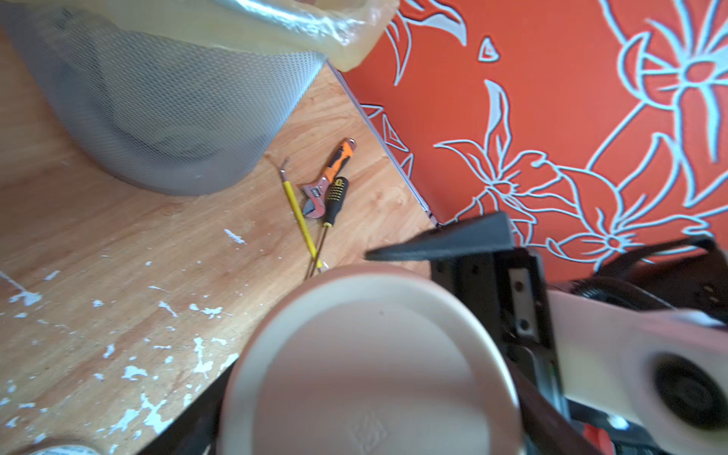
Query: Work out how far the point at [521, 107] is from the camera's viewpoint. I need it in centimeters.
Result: Approximately 49.5 centimeters.
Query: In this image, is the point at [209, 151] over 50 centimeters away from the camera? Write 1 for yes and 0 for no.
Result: 0
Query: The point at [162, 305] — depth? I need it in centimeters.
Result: Approximately 28.1 centimeters.
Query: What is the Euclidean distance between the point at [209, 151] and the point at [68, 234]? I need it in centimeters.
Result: Approximately 15.2 centimeters.
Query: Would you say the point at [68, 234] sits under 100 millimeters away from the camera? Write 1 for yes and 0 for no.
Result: 0
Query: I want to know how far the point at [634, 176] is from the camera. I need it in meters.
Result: Approximately 0.449 meters.
